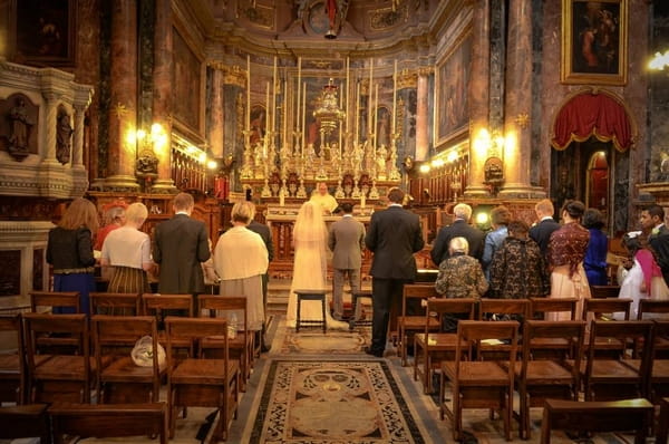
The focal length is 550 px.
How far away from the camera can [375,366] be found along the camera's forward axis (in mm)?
6613

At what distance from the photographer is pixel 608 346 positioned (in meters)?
5.11

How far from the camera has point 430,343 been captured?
17.8 feet

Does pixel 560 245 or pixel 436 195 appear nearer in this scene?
pixel 560 245

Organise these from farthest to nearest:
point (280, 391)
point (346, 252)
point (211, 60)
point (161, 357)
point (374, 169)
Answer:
point (211, 60) → point (374, 169) → point (346, 252) → point (280, 391) → point (161, 357)

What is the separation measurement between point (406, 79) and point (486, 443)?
1925 cm

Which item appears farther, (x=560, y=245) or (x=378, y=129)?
(x=378, y=129)

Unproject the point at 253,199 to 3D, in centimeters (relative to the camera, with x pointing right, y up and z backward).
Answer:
(-244, 69, -1661)

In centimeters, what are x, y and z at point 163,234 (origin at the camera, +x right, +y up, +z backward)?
(-184, -14, -591)

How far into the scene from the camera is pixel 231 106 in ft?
71.1

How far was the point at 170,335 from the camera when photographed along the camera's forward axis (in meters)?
4.16

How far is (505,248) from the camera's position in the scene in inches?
224

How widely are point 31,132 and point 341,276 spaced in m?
4.84

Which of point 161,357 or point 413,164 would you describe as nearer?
point 161,357

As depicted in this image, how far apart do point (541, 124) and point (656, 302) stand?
935cm

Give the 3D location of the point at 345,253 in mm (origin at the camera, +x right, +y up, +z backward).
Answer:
(165, -495, -8562)

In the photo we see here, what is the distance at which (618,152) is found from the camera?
14.5 metres

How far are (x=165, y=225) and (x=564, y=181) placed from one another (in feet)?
49.0

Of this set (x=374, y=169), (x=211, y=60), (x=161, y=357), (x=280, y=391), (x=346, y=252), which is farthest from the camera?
(x=211, y=60)

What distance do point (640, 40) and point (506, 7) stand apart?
341 cm

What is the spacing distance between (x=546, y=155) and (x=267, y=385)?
10.4m

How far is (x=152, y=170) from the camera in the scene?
45.7 ft

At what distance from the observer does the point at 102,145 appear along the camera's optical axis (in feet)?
44.6
